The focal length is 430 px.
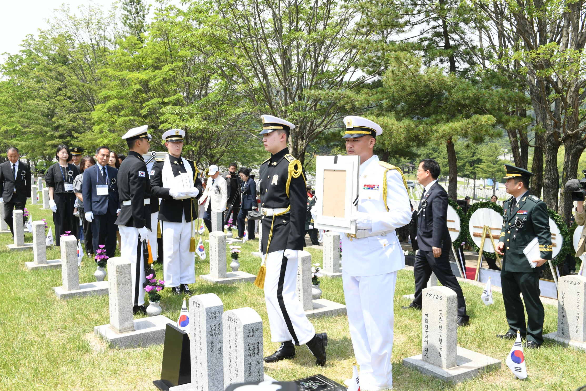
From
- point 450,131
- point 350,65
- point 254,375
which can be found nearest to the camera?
point 254,375

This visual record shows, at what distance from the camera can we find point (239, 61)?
57.9 ft

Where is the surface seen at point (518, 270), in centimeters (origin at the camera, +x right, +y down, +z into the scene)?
(269, 89, 510)

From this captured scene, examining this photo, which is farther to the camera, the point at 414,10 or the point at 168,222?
the point at 414,10

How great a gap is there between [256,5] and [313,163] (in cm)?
1717

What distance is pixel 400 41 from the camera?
14.2 m

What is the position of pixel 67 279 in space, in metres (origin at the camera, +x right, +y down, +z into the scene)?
(-3.62, 1.35, 6.88)

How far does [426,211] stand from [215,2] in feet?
43.1

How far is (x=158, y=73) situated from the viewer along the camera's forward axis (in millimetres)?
21594

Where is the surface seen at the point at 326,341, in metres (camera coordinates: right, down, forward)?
(0.38, 1.65, 4.85)

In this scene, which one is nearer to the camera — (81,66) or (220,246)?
(220,246)

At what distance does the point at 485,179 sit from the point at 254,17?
65.7m

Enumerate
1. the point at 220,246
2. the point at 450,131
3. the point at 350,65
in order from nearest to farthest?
the point at 220,246 → the point at 450,131 → the point at 350,65

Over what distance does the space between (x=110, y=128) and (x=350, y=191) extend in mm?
23419

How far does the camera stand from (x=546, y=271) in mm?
9164

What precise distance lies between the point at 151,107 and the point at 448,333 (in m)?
21.4

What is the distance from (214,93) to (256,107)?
7.35 ft

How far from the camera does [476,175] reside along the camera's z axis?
5766 cm

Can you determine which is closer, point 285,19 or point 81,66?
point 285,19

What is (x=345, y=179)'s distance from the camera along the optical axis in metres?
3.61

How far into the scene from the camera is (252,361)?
3086 millimetres

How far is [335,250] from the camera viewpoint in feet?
29.6

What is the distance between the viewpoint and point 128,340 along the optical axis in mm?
5039
